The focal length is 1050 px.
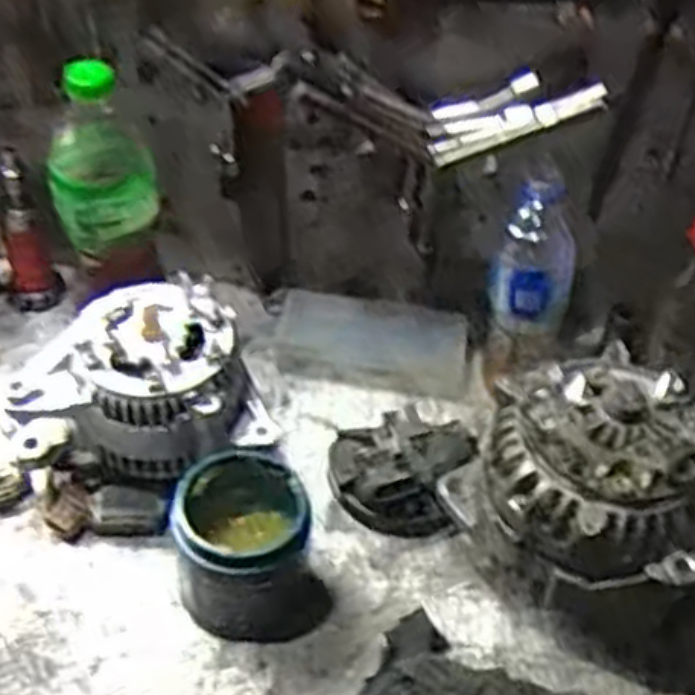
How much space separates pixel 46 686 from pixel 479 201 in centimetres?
50.3

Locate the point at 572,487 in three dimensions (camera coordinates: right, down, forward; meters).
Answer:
(0.138, 0.086, 0.646)

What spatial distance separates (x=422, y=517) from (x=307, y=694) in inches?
6.39

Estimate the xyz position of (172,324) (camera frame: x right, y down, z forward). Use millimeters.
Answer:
(-126, -16, 754)

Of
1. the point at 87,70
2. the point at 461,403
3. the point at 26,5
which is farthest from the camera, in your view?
the point at 461,403

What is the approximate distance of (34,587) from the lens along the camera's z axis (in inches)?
28.99

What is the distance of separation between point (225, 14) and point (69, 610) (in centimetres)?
43.9

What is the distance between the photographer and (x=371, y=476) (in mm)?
787

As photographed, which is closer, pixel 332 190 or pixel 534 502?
pixel 534 502

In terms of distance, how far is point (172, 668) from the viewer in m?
0.703

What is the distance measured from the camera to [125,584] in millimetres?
743

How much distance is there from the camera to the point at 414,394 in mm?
894

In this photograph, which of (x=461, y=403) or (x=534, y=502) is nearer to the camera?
(x=534, y=502)

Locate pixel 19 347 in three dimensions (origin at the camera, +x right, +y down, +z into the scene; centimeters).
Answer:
(-28.6, 0.0, 90.2)

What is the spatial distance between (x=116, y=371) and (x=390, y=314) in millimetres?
296

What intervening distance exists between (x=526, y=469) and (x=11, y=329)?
482mm

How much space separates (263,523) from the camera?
2.426ft

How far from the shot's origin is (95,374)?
71.5 centimetres

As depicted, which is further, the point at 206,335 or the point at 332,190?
the point at 332,190

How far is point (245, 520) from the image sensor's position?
75.4cm

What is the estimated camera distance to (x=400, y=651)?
0.728 meters

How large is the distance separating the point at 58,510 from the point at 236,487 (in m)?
0.136

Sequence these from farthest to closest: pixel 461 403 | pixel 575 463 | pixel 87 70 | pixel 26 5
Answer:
pixel 461 403 → pixel 26 5 → pixel 87 70 → pixel 575 463
